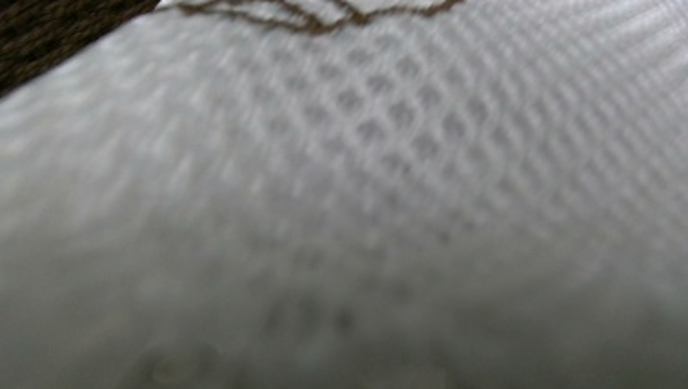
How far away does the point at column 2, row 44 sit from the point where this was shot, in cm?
The point at column 2, row 44 sits about 18.2 cm away.
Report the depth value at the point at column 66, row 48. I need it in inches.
About 8.0 in.
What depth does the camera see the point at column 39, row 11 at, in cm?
18.8 cm.
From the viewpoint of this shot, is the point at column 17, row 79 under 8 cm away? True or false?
False.
